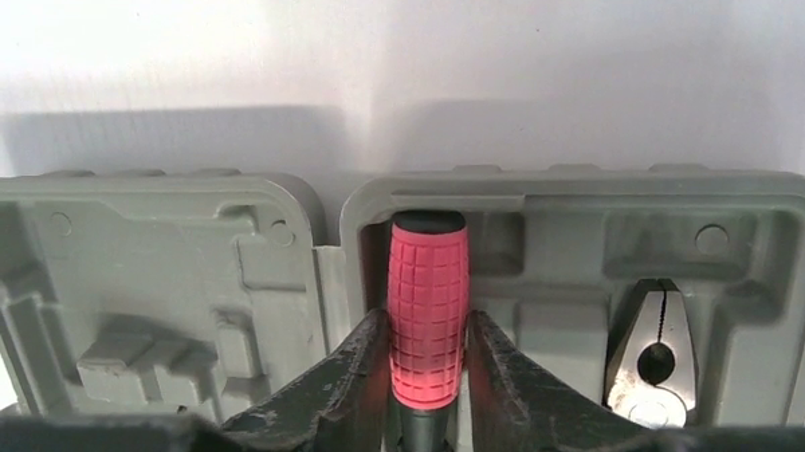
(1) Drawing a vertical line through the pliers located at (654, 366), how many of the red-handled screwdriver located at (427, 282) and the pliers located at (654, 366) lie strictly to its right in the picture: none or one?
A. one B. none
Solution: B
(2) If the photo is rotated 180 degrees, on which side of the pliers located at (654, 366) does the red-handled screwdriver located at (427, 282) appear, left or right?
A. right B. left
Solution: A
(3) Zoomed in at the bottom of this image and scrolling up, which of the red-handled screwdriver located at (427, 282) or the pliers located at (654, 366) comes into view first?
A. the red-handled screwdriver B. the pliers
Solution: B
